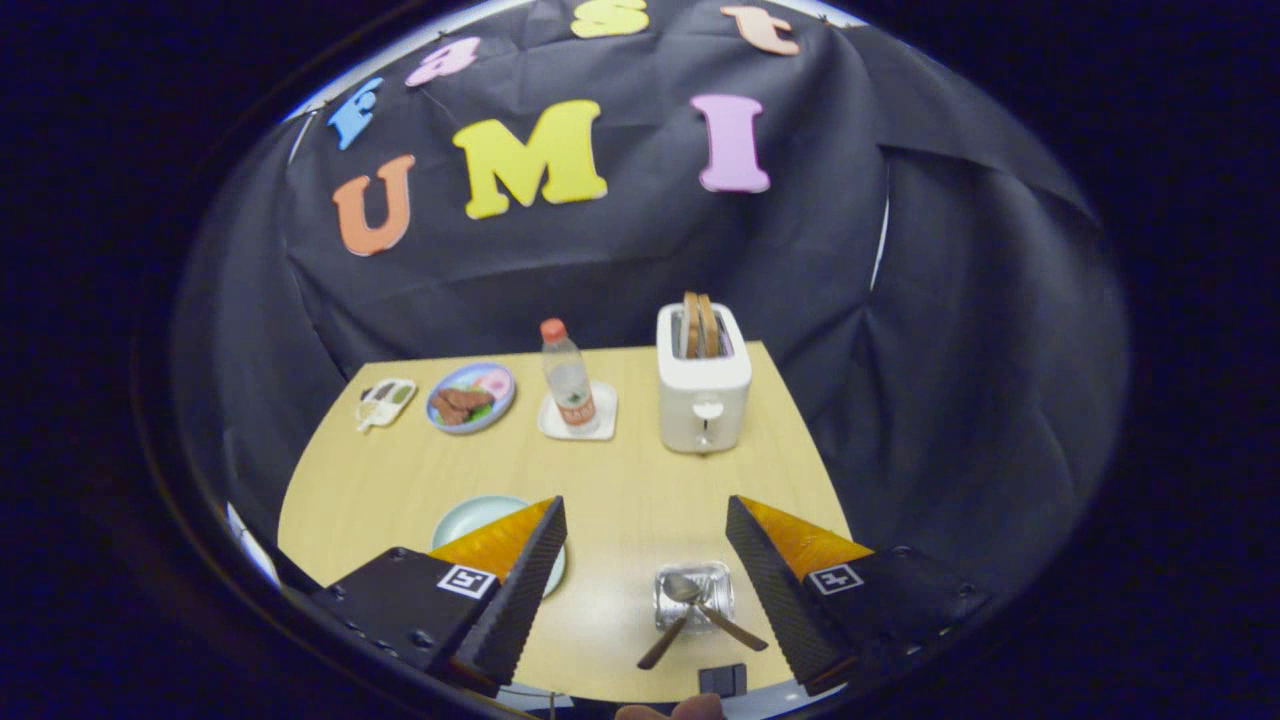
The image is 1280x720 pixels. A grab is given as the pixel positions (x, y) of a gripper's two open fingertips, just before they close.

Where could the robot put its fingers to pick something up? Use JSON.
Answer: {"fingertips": [[536, 345], [576, 337]]}

